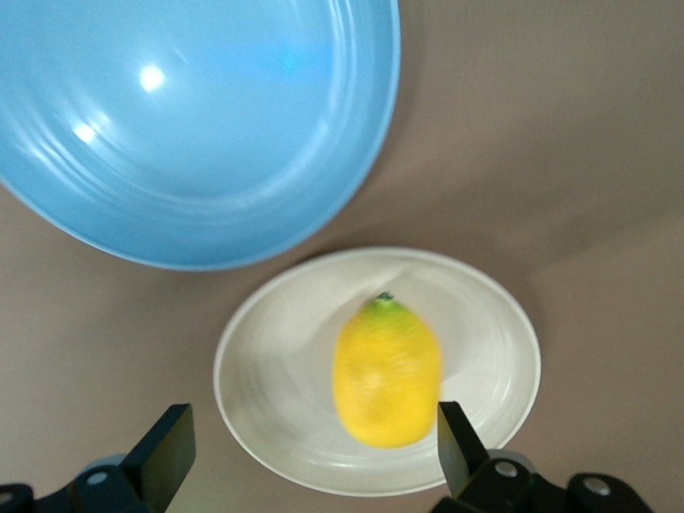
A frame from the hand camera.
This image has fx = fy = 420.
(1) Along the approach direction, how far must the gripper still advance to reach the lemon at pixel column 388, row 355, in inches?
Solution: Still 2.0 inches.
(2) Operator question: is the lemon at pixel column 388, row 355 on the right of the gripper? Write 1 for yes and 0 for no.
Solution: 1
